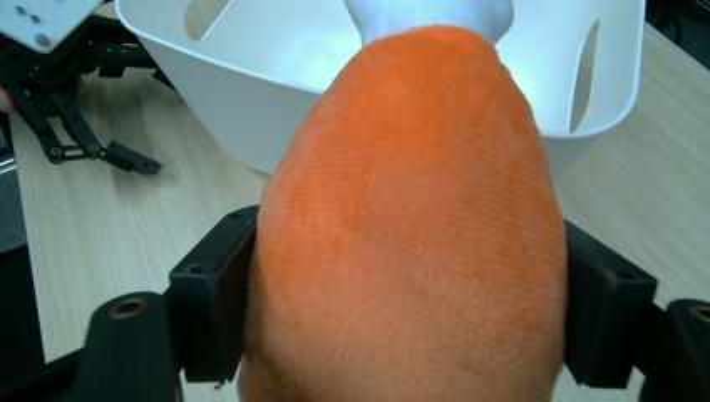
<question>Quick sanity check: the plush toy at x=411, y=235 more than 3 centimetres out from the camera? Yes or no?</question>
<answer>Yes</answer>
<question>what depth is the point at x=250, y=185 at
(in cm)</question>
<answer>30.7 centimetres, roughly.</answer>
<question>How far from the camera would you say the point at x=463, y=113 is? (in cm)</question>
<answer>6.3 centimetres, roughly.</answer>
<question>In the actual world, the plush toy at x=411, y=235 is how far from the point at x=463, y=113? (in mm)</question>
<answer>Around 23 millimetres.</answer>
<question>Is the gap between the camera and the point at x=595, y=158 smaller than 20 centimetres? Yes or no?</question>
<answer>No</answer>
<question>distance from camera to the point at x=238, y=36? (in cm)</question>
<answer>29.1 centimetres or so.</answer>
